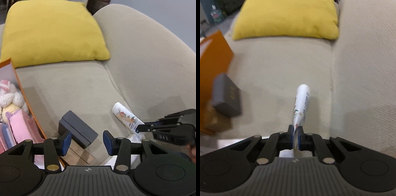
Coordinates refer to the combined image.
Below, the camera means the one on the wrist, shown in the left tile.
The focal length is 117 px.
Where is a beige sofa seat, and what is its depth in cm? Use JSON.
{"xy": [84, 88], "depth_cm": 37.4}
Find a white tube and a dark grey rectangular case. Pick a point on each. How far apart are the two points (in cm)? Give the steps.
White tube: at (126, 116), depth ≈ 31.0 cm
Dark grey rectangular case: at (78, 128), depth ≈ 21.4 cm
Offset across the image ≈ 12.8 cm
Depth offset = 31.0 - 21.4 = 9.6 cm
Straight-line distance = sqrt(offset across the image^2 + depth offset^2) = sqrt(12.8^2 + 9.6^2) = 16.0 cm
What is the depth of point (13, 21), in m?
0.296
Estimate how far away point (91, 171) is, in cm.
5.7
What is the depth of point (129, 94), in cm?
39.7
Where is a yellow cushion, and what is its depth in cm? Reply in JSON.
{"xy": [52, 33], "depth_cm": 34.7}
